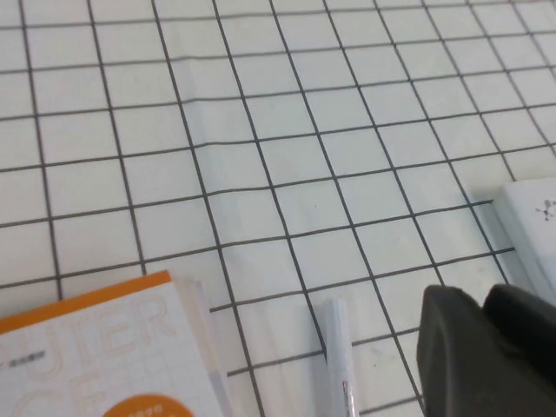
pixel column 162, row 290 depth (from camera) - 27.6 centimeters
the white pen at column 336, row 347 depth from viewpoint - 32.6 centimeters
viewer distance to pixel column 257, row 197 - 36.6 centimeters
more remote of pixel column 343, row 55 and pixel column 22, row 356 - pixel column 343, row 55
